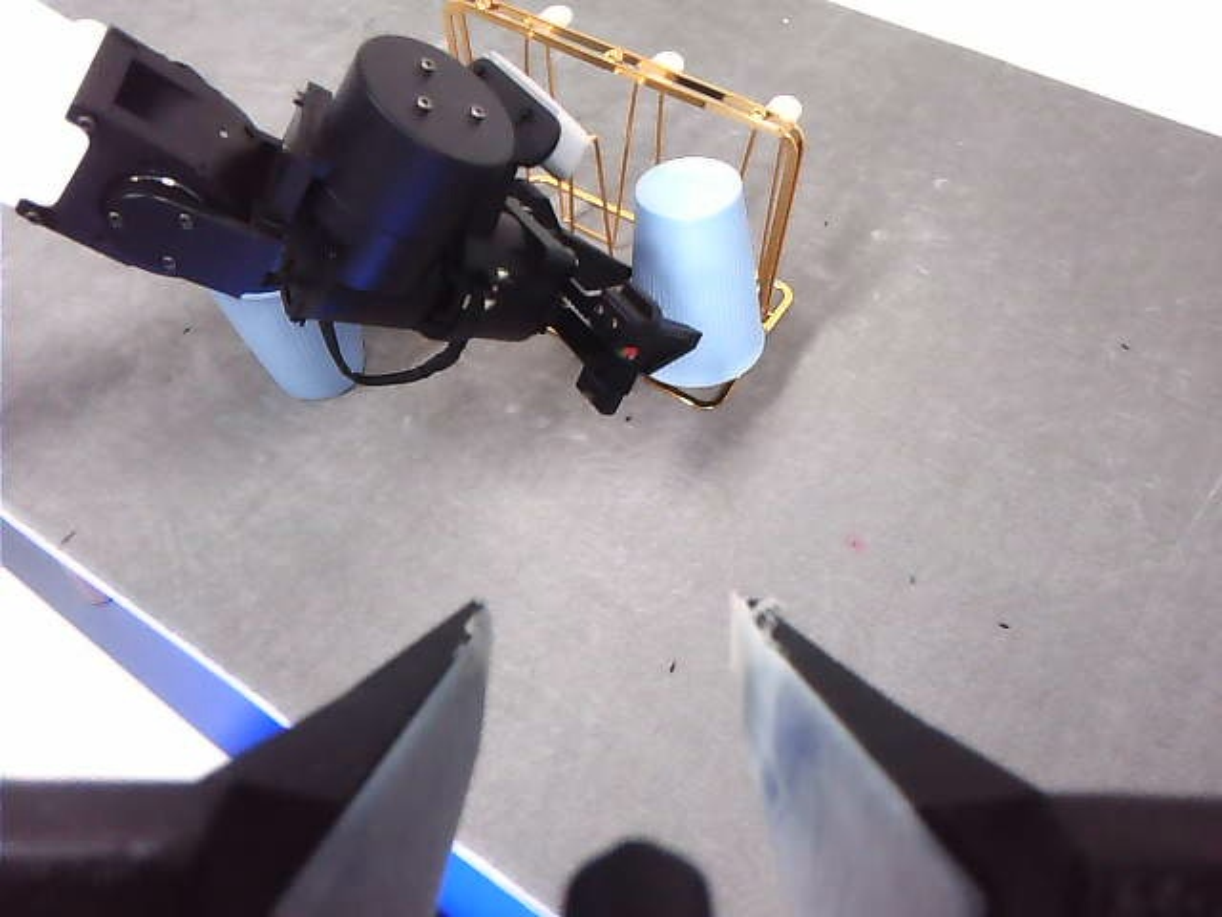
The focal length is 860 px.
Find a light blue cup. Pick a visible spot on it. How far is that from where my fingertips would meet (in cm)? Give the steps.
Where the fingertips would meet: at (633, 662), depth ~ 12.3 cm
Light blue cup: at (694, 258), depth ~ 44.3 cm
Ahead = object depth - fingertip depth = 44.3 - 12.3 = 32.0 cm
Right of the fingertips ~ 3.4 cm
Down from the fingertips ~ -13.1 cm
Distance = sqrt(ahead**2 + right**2 + down**2) = sqrt(32.0**2 + 3.4**2 + (-13.1)**2) = 34.7 cm
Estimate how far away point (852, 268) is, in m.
0.618
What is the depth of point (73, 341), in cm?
55.7
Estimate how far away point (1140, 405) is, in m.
0.559
